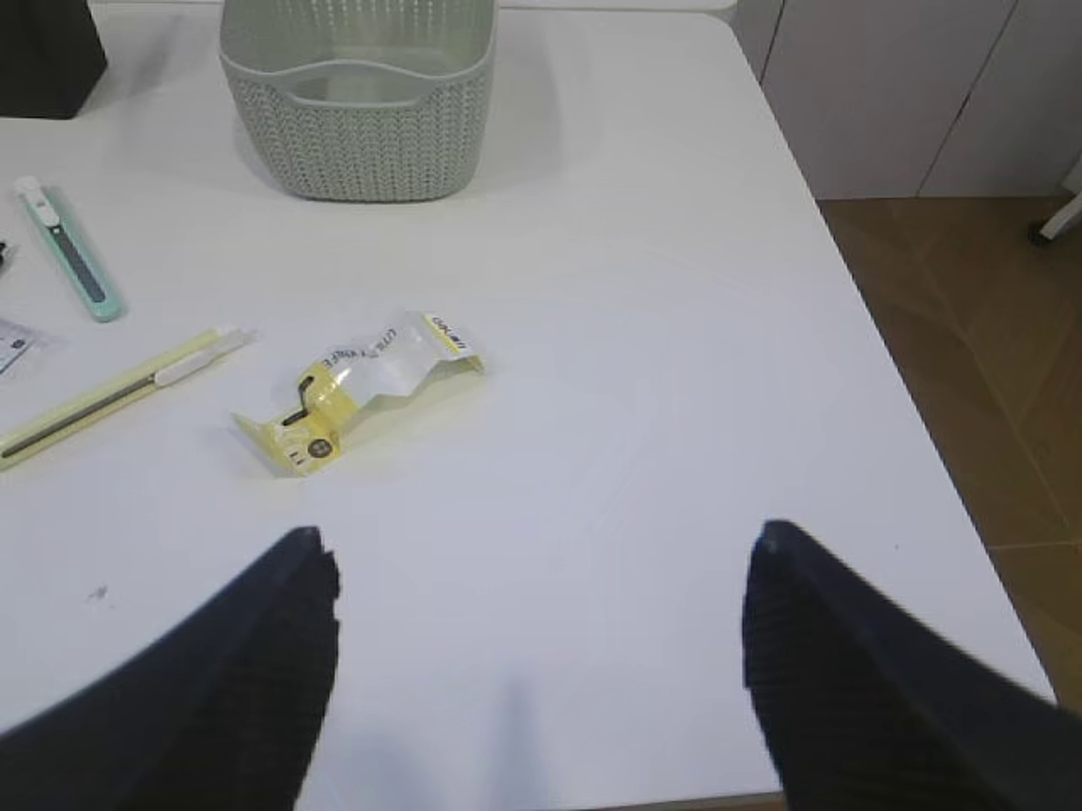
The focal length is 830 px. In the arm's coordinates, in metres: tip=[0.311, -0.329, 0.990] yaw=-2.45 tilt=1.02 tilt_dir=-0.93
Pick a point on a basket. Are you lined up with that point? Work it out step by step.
Basket: at (381, 127)
Spot straight below the gripper: (484, 784)
Gap right in the picture: about -0.062 m
Gap up in the picture: about 0.323 m
Picture right, in the arm's axes = (cos(yaw), sin(yaw)) = (cos(-2.45), sin(-2.45)) = (-0.770, -0.638)
Picture up, in the arm's axes = (-sin(yaw), cos(yaw)) = (0.638, -0.770)
Move = gap right * picture right + gap up * picture up = -0.062 * (-0.770, -0.638) + 0.323 * (0.638, -0.770) = (0.254, -0.209) m
New position = tip + move = (0.311, -0.329) + (0.254, -0.209) = (0.565, -0.538) m
Length of the move = sqrt(0.254^2 + (-0.209)^2) = 0.329 m
Lined up (within 0.02 m)? 0.329 >= 0.02, so no
